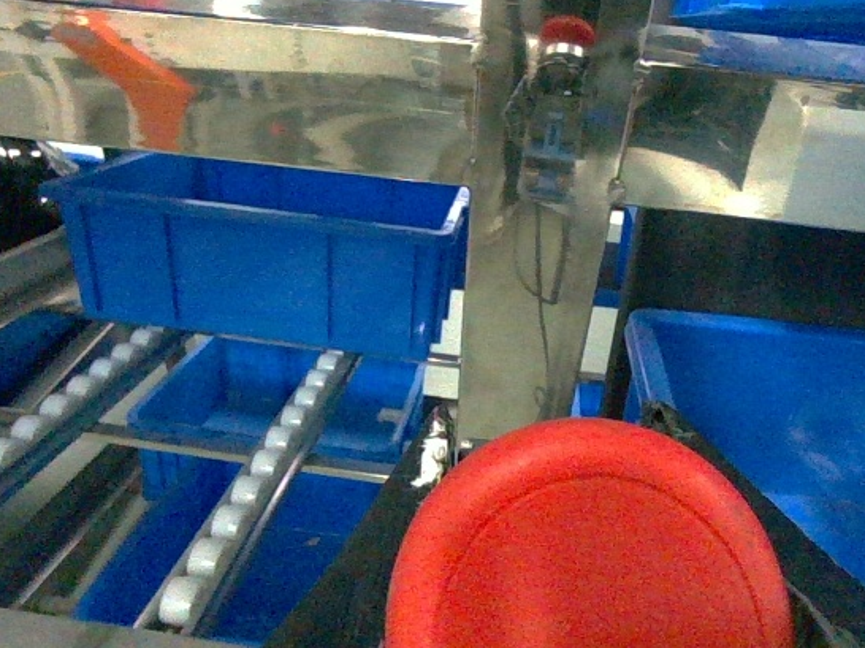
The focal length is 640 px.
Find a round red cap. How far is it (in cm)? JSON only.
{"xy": [588, 537], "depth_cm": 6.3}
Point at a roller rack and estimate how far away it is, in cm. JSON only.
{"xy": [259, 482], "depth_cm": 54.1}
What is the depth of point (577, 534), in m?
0.063
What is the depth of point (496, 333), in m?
0.191
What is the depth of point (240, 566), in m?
0.484
